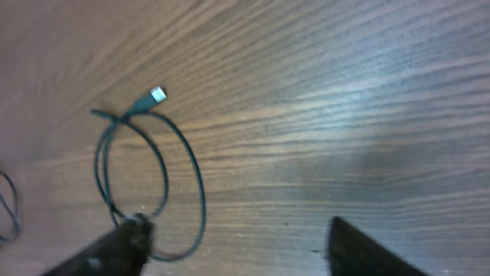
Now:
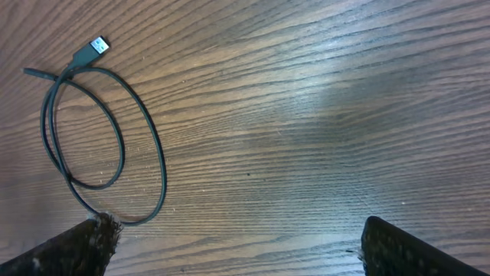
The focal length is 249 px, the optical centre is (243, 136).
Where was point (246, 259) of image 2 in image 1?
out of view
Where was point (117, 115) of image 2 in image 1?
[165, 156]
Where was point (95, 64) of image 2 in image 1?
[151, 110]
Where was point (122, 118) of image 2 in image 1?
[170, 160]
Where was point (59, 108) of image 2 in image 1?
[113, 145]
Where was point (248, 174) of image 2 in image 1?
[286, 224]
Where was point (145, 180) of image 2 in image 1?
[185, 219]
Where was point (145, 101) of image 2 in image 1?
[192, 146]
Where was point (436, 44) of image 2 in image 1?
[476, 120]
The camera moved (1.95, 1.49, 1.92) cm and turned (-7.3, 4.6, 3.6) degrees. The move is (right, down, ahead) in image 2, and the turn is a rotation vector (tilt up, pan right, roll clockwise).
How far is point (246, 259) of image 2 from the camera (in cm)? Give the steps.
Match in image 1: out of view, so can't triangulate
Depth ~ 22.6 cm
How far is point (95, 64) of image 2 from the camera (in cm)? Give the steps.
Match in image 1: (151, 110)
Lens distortion: small
Corrected for the turn = (151, 110) rotated by (7.3, -4.6, -3.6) degrees = (123, 83)
Shift in x = 123 - 95 = 28 px
Pixels from centre = 123 - 243 = -120 px
Depth = (focal length * move right - pixels from centre * move ahead) / shift = (249 * 1.95 - (-120) * 1.92) / 28 = (485.55 - (-230.4)) / 28 = 715.95 / 28 = 25.6 cm
